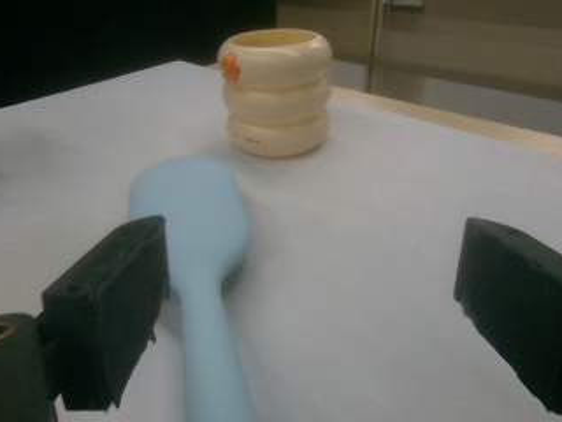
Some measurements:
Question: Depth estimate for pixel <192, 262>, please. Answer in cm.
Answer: Depth: 19.8cm.

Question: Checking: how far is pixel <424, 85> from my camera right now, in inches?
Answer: 68.4in, roughly.

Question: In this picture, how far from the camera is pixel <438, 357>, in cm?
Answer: Somewhere near 18.7cm.

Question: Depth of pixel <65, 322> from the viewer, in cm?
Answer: 6.0cm or so.

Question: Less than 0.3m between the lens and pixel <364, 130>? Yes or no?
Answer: no

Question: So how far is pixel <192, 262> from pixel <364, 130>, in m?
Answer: 0.272m

